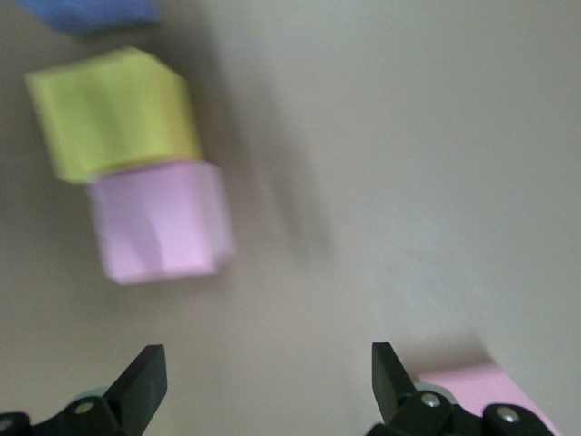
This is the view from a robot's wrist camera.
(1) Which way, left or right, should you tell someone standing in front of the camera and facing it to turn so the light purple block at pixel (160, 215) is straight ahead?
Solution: Right
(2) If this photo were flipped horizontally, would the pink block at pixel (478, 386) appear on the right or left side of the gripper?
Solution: Left
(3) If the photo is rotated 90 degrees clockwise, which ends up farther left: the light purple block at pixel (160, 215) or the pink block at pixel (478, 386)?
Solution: The pink block
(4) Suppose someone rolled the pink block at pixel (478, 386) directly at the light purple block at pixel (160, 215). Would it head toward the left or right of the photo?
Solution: Left
